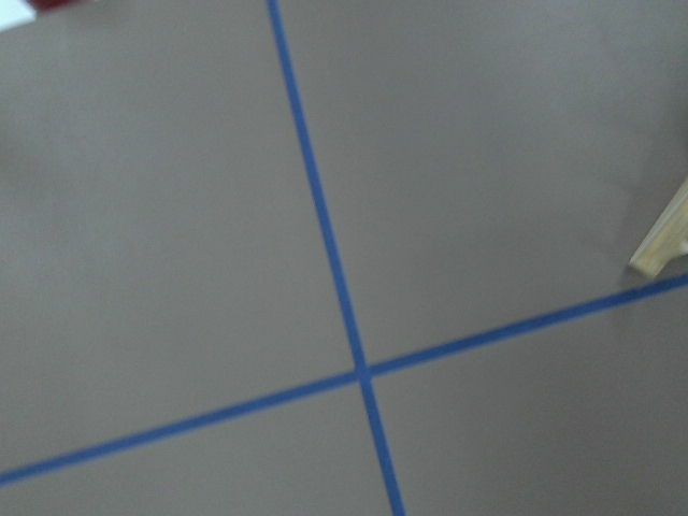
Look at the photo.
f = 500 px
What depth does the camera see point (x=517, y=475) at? 0.399 m
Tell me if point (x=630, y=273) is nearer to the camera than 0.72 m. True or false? true
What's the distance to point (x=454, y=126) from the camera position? 0.448 m
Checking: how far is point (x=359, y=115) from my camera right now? 0.456 m
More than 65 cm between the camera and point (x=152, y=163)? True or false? false
